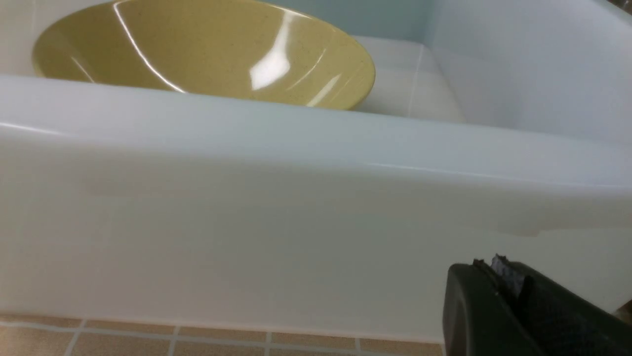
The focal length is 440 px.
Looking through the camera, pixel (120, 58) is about 34.8 centimeters away.
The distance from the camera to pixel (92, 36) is 32.7 centimeters.
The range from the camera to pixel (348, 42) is 35.8 centimeters.
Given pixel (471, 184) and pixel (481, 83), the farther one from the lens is pixel (481, 83).
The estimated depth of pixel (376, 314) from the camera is 22.4 centimeters.
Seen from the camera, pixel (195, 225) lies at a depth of 17.0 centimeters.
